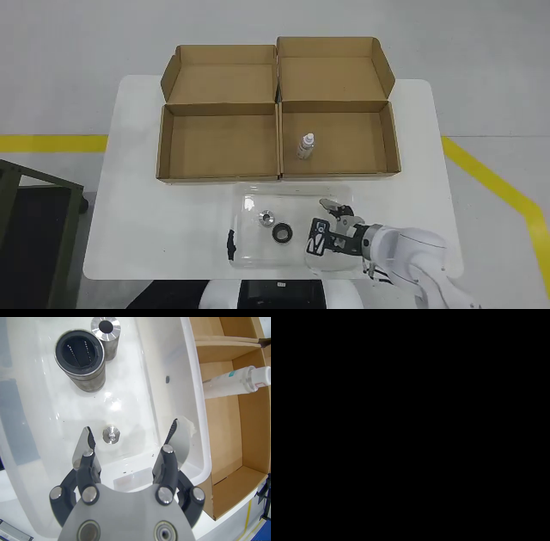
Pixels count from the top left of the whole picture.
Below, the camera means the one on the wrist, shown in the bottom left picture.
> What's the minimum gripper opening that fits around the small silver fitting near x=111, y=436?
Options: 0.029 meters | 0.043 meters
0.029 meters
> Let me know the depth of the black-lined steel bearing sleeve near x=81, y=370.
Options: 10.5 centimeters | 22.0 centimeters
10.5 centimeters
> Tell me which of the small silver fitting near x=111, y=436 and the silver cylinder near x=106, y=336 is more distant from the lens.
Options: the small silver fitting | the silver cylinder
the small silver fitting
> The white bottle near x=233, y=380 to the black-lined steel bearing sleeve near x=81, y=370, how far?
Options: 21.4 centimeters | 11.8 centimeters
21.4 centimeters
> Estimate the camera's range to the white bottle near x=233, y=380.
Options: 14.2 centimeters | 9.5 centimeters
14.2 centimeters
